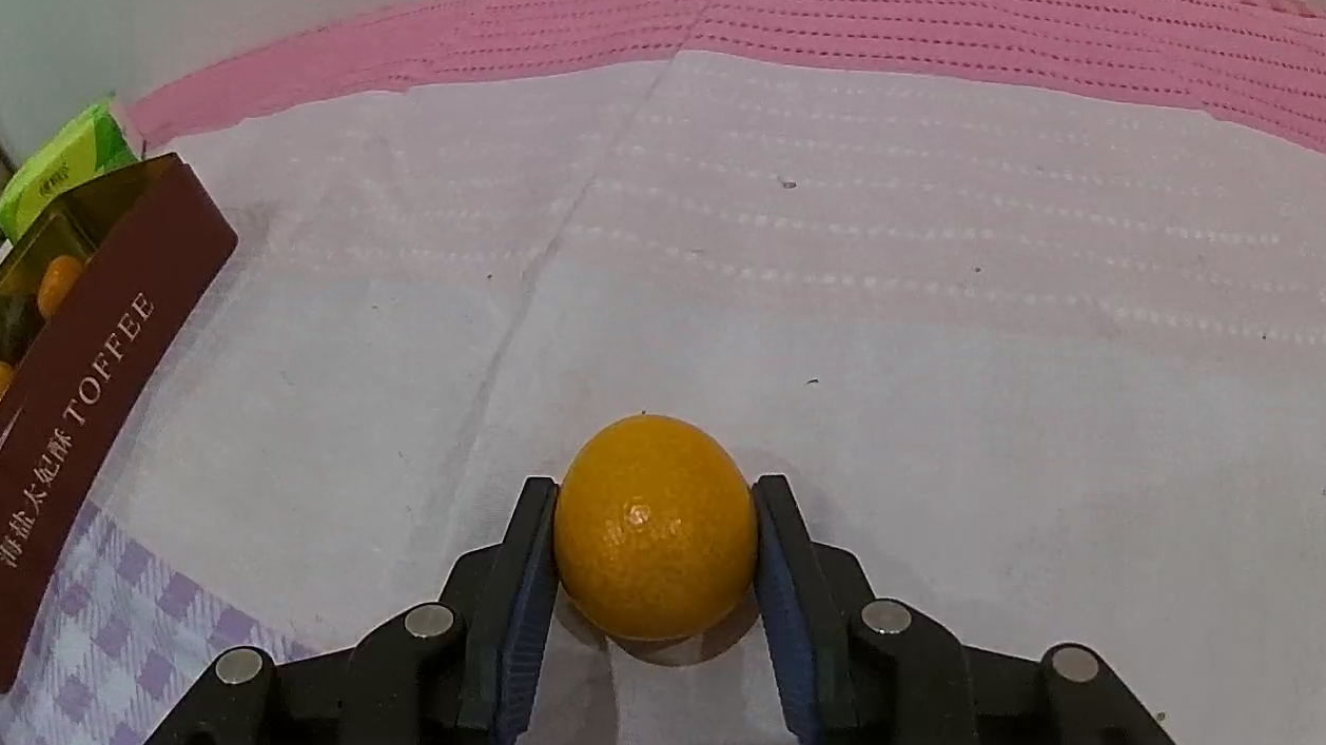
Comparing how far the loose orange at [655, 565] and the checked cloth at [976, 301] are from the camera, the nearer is the loose orange.
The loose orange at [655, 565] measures 3 cm across.
